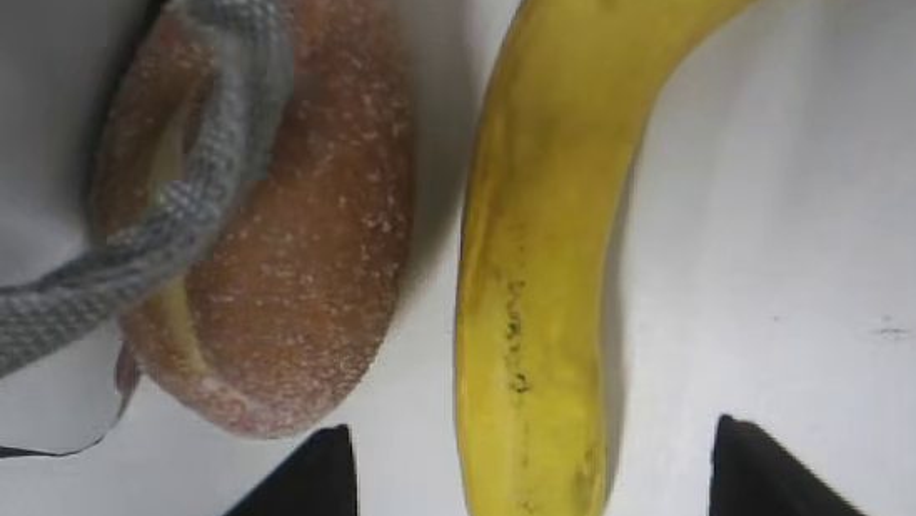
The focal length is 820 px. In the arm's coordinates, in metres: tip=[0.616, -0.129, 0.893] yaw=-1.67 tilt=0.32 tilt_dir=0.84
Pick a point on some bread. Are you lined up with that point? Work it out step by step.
Bread: pixel (269, 333)
Going straight down, the gripper lands at: (601, 352)
Gap right in the picture ≈ -0.068 m
Gap up in the picture ≈ 0.007 m
Picture right, in the arm's axes = (cos(yaw), sin(yaw)) = (cos(-1.67), sin(-1.67)) = (-0.099, -0.995)
Picture up, in the arm's axes = (-sin(yaw), cos(yaw)) = (0.995, -0.099)
Move = gap right × picture right + gap up × picture up = -0.068 × (-0.099, -0.995) + 0.007 × (0.995, -0.099) = (0.014, 0.067) m
Target = tip + move = (0.616, -0.129) + (0.014, 0.067) = (0.630, -0.062) m
Distance to move = √(0.014² + 0.067²) = 0.068 m
Lined up (within 0.02 m)? 0.068 ≥ 0.02, so no
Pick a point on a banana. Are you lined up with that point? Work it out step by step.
Banana: pixel (613, 10)
Going straight down, the gripper lands at: (601, 352)
Gap right in the picture ≈ 0.002 m
Gap up in the picture ≈ 0.073 m
Picture right, in the arm's axes = (cos(yaw), sin(yaw)) = (cos(-1.67), sin(-1.67)) = (-0.099, -0.995)
Picture up, in the arm's axes = (-sin(yaw), cos(yaw)) = (0.995, -0.099)
Move = gap right × picture right + gap up × picture up = 0.002 × (-0.099, -0.995) + 0.073 × (0.995, -0.099) = (0.072, -0.009) m
Target = tip + move = (0.616, -0.129) + (0.072, -0.009) = (0.688, -0.138) m
Distance to move = √(0.072² + (-0.009)²) = 0.073 m
Lined up (within 0.02 m)? 0.073 ≥ 0.02, so no
